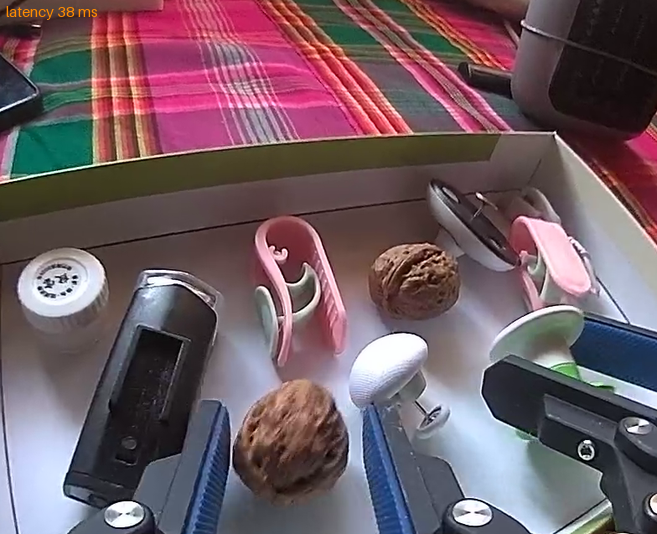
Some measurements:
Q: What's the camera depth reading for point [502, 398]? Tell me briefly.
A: Its depth is about 13.3 cm.
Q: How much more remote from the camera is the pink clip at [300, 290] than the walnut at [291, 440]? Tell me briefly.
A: I'd say 5.1 cm.
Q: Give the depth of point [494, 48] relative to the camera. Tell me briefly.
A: I'd estimate 39.7 cm.
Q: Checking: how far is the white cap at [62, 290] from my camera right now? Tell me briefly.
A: 13.1 cm.
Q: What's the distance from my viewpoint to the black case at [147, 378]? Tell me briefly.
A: 11.7 cm from the camera.
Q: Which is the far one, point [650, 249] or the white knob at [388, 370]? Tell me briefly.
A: Farther: point [650, 249]
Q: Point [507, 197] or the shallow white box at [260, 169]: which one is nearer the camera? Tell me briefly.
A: The closer one is the shallow white box at [260, 169].
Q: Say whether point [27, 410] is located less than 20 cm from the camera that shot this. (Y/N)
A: Y
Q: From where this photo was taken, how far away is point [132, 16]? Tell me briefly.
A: It's roughly 30.5 cm from the lens.
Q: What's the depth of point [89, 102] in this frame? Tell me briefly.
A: I'd estimate 22.4 cm.
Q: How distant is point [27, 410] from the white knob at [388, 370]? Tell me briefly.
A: Roughly 10.0 cm in a straight line.
